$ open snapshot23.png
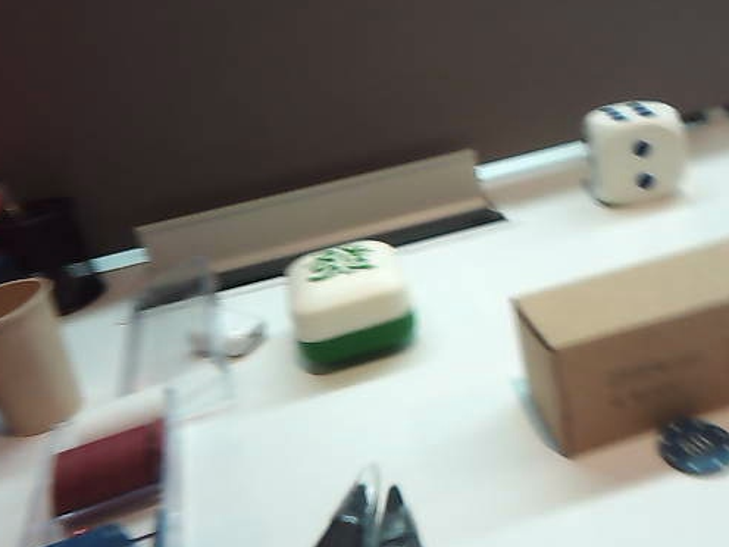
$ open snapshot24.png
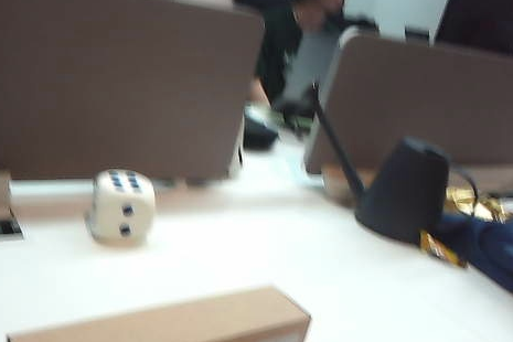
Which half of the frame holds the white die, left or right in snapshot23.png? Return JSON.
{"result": "right"}
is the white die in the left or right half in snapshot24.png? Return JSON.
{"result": "left"}
